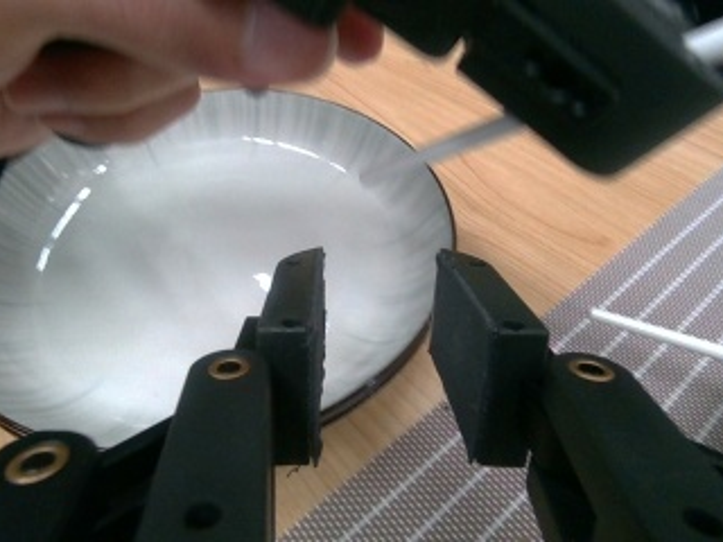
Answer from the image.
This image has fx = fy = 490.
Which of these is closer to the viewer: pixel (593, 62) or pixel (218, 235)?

pixel (593, 62)

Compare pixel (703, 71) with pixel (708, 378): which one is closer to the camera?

pixel (703, 71)

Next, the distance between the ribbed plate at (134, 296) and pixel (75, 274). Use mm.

26 mm

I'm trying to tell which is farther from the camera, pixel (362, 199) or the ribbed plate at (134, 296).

pixel (362, 199)

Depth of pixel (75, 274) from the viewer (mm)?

188 mm

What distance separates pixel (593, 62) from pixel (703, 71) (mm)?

15 mm

